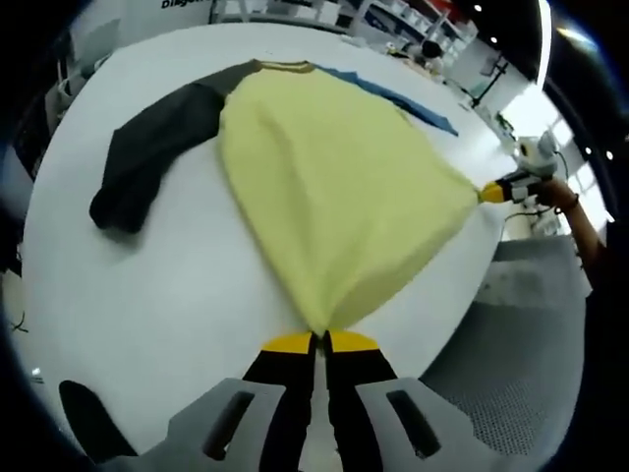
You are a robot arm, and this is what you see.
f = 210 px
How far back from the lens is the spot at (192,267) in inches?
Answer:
4.9 inches.
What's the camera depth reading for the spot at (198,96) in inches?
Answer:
7.3 inches.
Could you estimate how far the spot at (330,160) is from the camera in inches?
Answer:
8.0 inches.
